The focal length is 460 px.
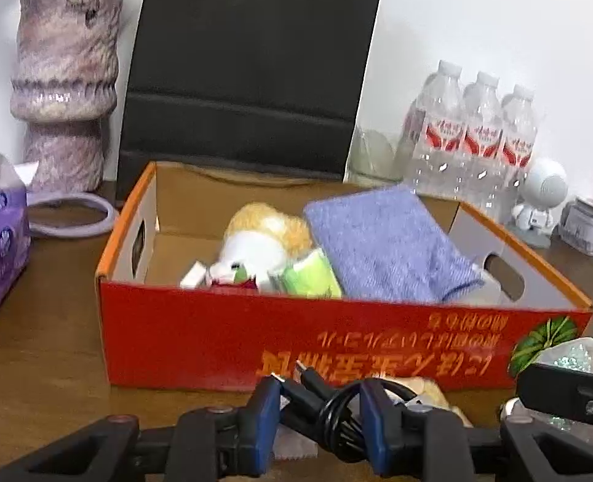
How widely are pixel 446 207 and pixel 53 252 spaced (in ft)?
1.31

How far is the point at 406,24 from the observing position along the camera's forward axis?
57.0cm

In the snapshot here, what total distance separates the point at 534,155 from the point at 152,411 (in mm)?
681

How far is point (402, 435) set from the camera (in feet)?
0.31

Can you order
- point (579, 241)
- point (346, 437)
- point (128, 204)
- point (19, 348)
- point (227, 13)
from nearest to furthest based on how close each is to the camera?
1. point (346, 437)
2. point (19, 348)
3. point (128, 204)
4. point (227, 13)
5. point (579, 241)

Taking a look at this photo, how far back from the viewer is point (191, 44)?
44.9 centimetres

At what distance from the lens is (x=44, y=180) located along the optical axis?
47.9 centimetres

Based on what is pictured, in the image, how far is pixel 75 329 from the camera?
0.28 m

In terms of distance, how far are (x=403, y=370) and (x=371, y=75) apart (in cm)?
44.9

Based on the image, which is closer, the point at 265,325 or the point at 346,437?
the point at 346,437

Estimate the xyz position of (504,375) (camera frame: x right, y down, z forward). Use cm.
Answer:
(14.7, 9.3, 29.1)

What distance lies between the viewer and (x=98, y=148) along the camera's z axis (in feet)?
1.70

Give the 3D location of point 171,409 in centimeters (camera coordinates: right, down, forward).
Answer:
(-7.0, 9.2, 23.7)

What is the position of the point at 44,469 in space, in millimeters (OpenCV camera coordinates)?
(-49, 42, 71)

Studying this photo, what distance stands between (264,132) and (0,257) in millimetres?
306

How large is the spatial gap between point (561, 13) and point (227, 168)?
0.57m

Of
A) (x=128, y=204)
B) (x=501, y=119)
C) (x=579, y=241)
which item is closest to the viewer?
(x=128, y=204)

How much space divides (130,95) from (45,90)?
9.8 centimetres

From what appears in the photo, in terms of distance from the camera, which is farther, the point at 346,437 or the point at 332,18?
the point at 332,18

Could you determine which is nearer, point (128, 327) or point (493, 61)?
point (128, 327)

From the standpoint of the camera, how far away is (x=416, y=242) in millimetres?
338

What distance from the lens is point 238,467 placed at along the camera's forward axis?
0.09 metres

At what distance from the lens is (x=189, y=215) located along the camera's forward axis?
43.9 centimetres
